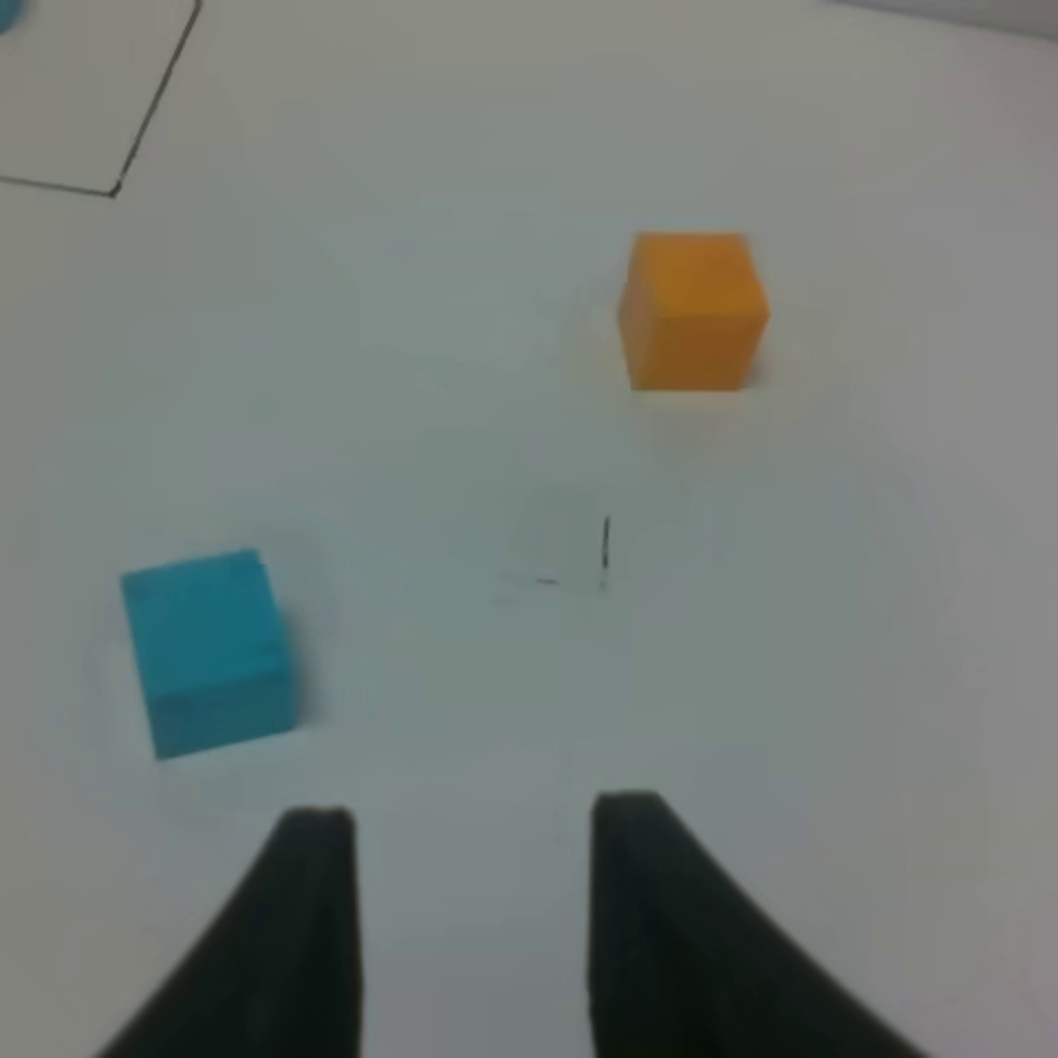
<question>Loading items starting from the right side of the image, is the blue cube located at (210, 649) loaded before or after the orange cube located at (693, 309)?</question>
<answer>after</answer>
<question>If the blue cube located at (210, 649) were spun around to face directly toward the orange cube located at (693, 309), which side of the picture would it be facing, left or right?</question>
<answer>right</answer>
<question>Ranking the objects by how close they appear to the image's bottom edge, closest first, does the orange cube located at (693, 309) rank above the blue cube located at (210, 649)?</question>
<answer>no</answer>
